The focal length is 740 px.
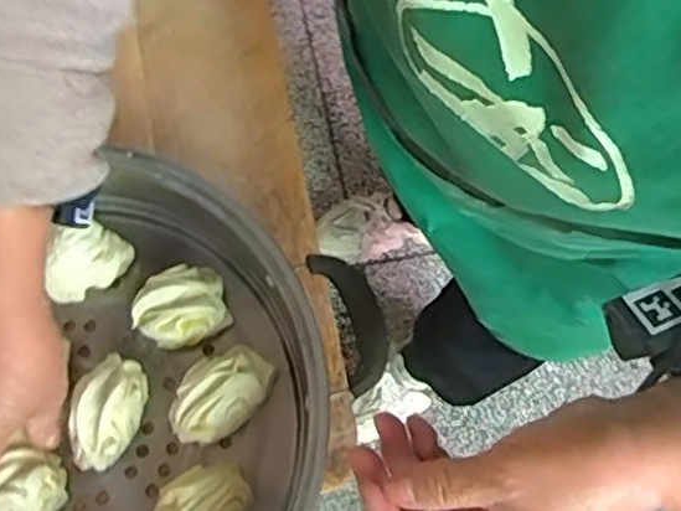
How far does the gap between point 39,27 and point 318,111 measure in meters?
1.17

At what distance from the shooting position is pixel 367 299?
0.43 metres

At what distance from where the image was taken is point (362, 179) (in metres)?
1.39

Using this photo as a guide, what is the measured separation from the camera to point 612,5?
208mm

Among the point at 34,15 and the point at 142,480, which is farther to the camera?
the point at 142,480

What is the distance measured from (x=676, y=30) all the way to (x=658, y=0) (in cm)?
1.0

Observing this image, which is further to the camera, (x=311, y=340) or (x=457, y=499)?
(x=311, y=340)

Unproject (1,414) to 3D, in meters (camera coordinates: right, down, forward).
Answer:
(-0.160, 0.075, 0.342)

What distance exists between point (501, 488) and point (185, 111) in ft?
1.20

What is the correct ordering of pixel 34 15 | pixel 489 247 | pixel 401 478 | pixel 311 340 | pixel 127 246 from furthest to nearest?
pixel 489 247, pixel 127 246, pixel 311 340, pixel 401 478, pixel 34 15

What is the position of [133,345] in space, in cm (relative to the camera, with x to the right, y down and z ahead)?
(-13.6, 5.9, 48.0)

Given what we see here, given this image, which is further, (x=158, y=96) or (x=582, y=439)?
(x=158, y=96)

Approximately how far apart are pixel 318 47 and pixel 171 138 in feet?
3.28

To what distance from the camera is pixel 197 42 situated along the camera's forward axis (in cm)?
55.9

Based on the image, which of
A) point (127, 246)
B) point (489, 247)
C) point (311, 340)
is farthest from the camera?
point (489, 247)

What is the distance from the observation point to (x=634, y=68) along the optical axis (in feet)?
0.73

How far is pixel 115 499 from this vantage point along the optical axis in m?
0.45

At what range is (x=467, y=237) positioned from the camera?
2.112 ft

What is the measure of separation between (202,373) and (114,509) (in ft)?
0.33

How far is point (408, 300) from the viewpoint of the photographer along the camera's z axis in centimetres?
132.7

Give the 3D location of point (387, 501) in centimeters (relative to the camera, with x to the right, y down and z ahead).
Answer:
(2.0, 10.7, 32.4)

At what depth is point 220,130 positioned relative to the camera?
21.29 inches

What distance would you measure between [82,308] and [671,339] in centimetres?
35.3
